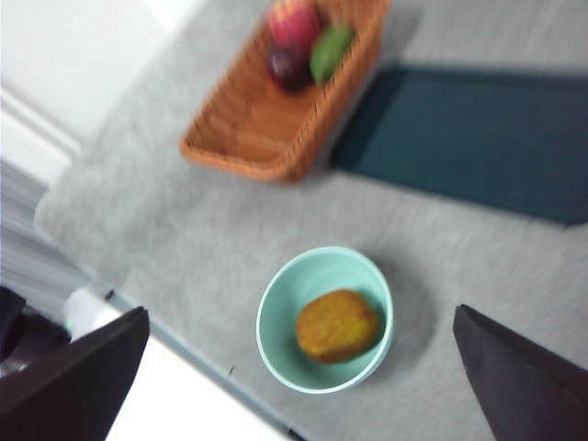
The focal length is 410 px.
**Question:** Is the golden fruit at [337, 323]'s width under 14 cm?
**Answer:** Yes

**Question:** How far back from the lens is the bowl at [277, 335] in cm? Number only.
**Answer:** 36.6

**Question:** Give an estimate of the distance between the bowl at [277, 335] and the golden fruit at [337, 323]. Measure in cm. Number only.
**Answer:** 6.1

